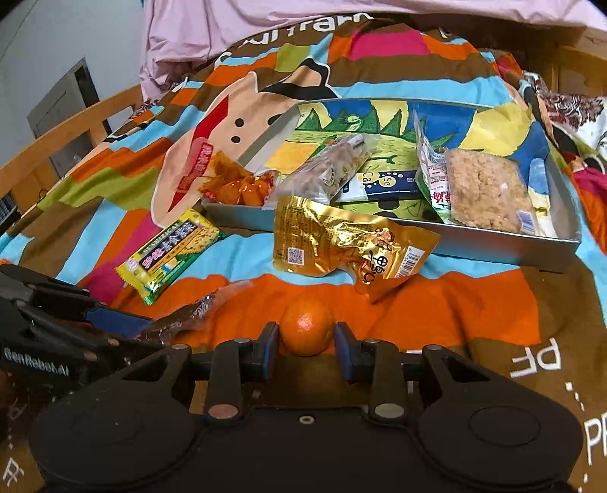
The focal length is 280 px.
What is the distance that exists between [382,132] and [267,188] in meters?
0.18

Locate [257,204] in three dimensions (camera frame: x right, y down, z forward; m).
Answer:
(-0.050, -0.058, 0.281)

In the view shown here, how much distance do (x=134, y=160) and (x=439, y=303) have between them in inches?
17.38

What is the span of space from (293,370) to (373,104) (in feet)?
1.21

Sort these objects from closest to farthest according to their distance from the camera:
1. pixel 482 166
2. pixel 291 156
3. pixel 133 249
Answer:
pixel 482 166
pixel 133 249
pixel 291 156

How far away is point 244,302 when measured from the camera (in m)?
0.21

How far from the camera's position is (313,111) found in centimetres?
40.0

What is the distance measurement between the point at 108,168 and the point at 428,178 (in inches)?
16.68

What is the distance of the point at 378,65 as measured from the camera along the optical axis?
15.51 inches

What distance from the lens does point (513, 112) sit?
0.847 feet

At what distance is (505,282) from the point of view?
6.29 inches

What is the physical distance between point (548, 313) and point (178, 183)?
0.43 m

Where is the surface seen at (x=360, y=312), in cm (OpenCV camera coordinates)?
(3.5, 3.3, 18.1)

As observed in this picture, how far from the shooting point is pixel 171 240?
0.26 m

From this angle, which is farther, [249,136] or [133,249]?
[249,136]

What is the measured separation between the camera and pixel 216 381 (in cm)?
6.8

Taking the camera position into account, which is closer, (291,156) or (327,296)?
(327,296)

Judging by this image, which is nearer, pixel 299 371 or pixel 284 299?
pixel 299 371

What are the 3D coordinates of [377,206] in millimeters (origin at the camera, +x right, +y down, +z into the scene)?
(65, -50, 255)

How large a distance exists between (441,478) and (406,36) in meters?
0.61

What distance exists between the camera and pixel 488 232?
0.16 meters

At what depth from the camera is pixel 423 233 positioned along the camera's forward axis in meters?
0.17

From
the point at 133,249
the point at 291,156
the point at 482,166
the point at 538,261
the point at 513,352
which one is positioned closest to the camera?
the point at 513,352
